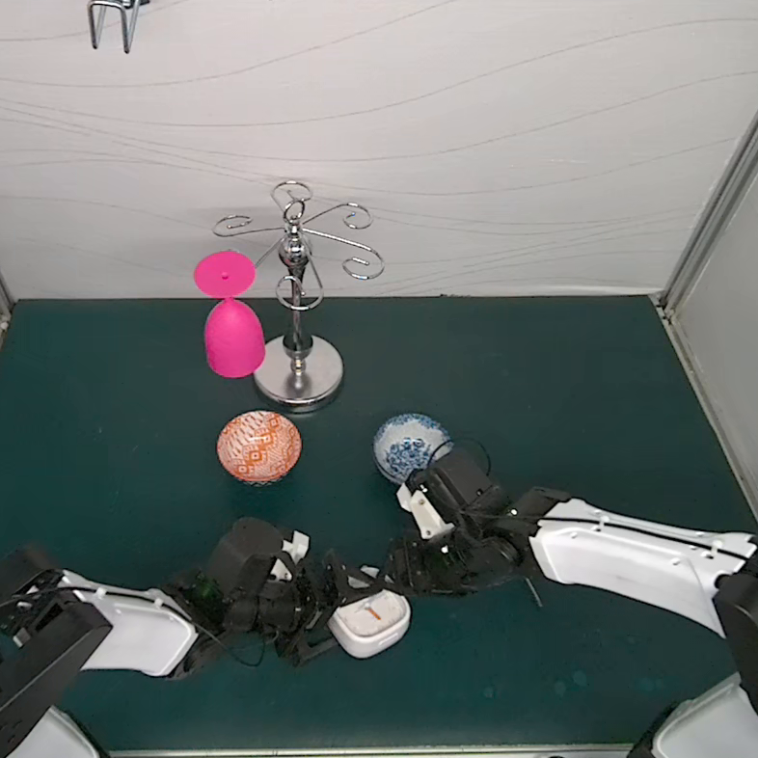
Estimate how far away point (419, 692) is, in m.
0.831
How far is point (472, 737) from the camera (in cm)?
79.5
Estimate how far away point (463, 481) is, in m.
0.715
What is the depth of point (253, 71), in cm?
94.2
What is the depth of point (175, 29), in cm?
88.7
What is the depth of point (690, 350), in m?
1.239
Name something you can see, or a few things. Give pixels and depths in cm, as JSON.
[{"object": "chrome glass holder stand", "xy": [300, 371], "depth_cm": 111.4}, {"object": "orange patterned bowl", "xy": [261, 446], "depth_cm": 102.3}, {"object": "pink plastic goblet", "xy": [237, 340], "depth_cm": 92.5}]
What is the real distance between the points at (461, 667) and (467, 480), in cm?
27.6
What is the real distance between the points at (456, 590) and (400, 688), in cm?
15.8
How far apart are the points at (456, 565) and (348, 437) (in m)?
0.281
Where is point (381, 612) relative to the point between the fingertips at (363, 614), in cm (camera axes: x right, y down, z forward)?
2.2, 0.0, 0.6
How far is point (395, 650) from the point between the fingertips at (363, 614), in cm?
5.9
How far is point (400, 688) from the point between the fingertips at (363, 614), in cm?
9.4
